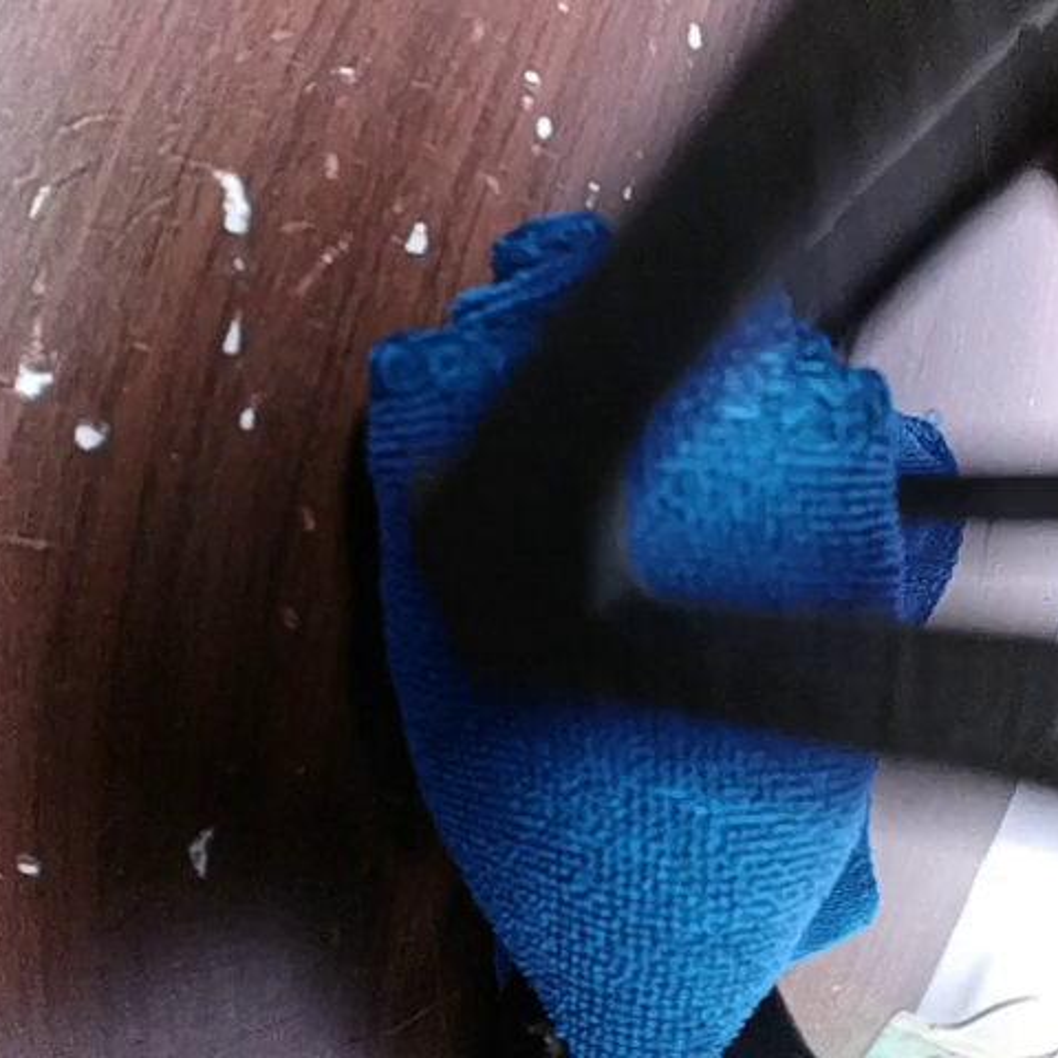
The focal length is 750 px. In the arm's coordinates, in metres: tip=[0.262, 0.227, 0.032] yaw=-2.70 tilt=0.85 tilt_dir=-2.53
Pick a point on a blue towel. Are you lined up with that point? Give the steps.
Blue towel: at (655, 860)
Going straight down, the gripper lands at: (524, 848)
Error right in the image ≈ -0.019 m, after correcting for the viewing angle (in raw pixels, the point is right of the landing spot)
Error up in the image ≈ 0.035 m
Image right, in the arm's axes = (cos(yaw), sin(yaw)) = (cos(-2.70), sin(-2.70)) = (-0.904, -0.427)
Image up, in the arm's axes = (-sin(yaw), cos(yaw)) = (0.427, -0.904)
Move = error right × image right + error up × image up = -0.019 × (-0.904, -0.427) + 0.035 × (0.427, -0.904) = (0.032, -0.024) m
Goal = tip + move = (0.262, 0.227) + (0.032, -0.024) = (0.294, 0.203) m
Length of the move = √(0.032² + (-0.024)²) = 0.040 m
Lined up (within 0.02 m)? 0.040 ≥ 0.02, so no
